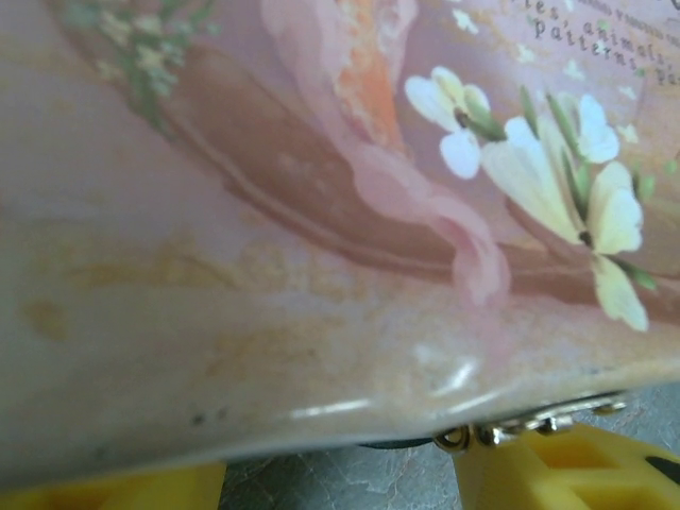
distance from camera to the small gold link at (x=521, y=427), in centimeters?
I'd estimate 7.0 cm.
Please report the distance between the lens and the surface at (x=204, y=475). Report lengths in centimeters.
Roughly 7.4 cm from the viewpoint.
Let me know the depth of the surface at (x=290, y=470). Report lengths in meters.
0.107 m, roughly.
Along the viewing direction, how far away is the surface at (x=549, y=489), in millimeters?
Approximately 56 mm.
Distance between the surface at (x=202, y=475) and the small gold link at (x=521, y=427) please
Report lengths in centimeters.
About 5.6 cm apart.
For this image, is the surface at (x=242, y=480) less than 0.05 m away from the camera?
no
